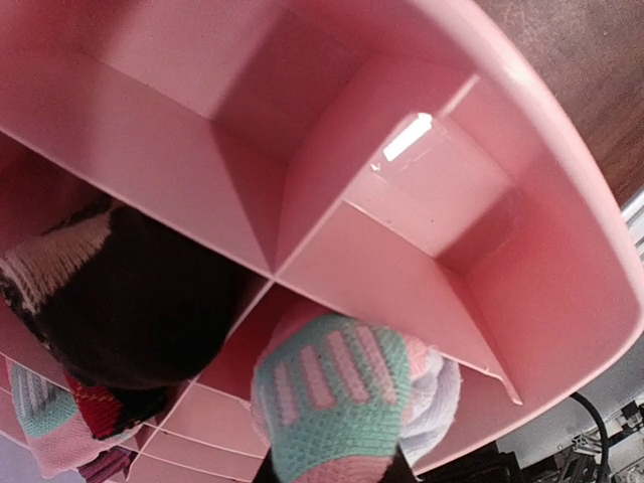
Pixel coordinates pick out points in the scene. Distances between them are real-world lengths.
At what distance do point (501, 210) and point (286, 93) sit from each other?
109mm

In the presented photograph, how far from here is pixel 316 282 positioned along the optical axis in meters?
0.085

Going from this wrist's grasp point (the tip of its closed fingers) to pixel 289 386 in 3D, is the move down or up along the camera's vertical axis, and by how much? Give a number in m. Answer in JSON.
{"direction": "up", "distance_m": 0.023}

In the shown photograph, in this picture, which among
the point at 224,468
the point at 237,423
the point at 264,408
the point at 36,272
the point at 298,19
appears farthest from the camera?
the point at 224,468

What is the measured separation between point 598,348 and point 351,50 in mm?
139

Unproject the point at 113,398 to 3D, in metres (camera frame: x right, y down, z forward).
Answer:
(-0.083, 0.056, 0.103)

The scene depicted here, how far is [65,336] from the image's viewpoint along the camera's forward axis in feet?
0.148

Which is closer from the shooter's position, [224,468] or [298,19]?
[298,19]

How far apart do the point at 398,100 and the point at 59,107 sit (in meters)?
0.084

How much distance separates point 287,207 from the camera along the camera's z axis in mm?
95

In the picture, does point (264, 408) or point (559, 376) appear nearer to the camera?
point (264, 408)

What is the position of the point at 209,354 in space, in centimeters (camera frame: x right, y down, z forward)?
(-3.0, 2.5, 7.8)

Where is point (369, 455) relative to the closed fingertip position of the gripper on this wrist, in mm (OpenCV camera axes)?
(7, -13, -34)

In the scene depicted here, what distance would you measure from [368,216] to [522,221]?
0.249 feet

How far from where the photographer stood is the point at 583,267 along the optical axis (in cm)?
10.6

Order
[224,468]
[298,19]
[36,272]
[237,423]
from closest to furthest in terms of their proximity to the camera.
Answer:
1. [36,272]
2. [298,19]
3. [237,423]
4. [224,468]

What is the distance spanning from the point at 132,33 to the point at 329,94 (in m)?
0.077

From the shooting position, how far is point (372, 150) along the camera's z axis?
62mm

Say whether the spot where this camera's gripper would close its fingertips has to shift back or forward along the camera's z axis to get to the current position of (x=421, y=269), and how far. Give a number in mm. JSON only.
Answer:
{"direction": "forward", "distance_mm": 45}

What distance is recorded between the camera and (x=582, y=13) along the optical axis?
0.091m

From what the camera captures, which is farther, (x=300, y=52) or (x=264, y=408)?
(x=300, y=52)

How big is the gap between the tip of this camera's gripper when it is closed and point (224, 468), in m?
0.146

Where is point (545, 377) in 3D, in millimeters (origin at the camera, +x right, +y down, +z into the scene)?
(85, 49, 109)

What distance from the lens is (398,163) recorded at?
13.1cm

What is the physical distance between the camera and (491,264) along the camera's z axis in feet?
0.512

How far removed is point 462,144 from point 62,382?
20.5 centimetres

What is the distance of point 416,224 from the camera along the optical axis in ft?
0.488
